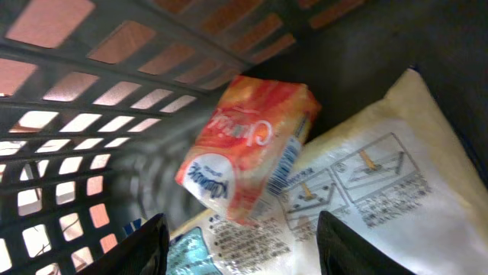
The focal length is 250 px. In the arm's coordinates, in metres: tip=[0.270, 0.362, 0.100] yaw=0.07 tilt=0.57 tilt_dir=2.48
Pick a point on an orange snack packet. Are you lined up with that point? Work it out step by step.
Orange snack packet: pixel (241, 156)
Spot straight below the gripper: (264, 205)
Error right in the image ≈ -0.012 m
Error up in the image ≈ 0.022 m
Image right, in the arm's axes = (cos(yaw), sin(yaw)) = (cos(0.07), sin(0.07)) = (0.998, 0.070)
Image up, in the arm's axes = (-sin(yaw), cos(yaw)) = (-0.070, 0.998)
Move = error right × image right + error up × image up = -0.012 × (0.998, 0.070) + 0.022 × (-0.070, 0.998) = (-0.014, 0.021) m
Goal = tip + move = (0.270, 0.362) + (-0.014, 0.021) = (0.256, 0.383) m
Distance to move = √((-0.014)² + 0.021²) = 0.025 m
Lined up (within 0.02 m)? 0.025 ≥ 0.02, so no
